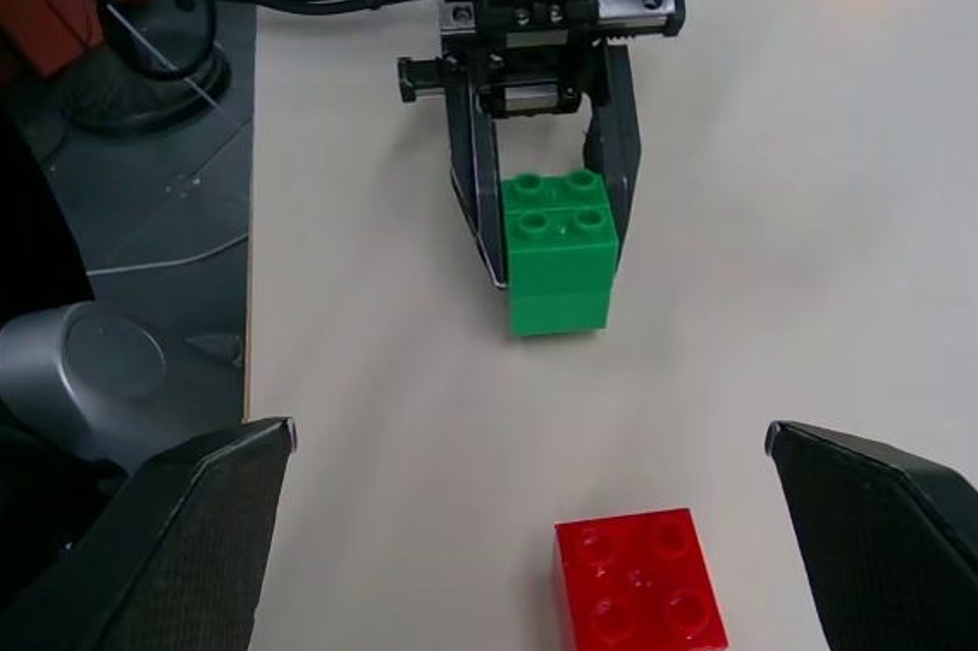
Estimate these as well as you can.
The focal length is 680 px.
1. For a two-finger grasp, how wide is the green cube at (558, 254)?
roughly 3.0 centimeters
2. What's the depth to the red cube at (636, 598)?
The camera is 13.6 centimeters from the red cube at (636, 598).
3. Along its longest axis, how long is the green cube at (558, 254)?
My estimate is 4.6 centimeters.
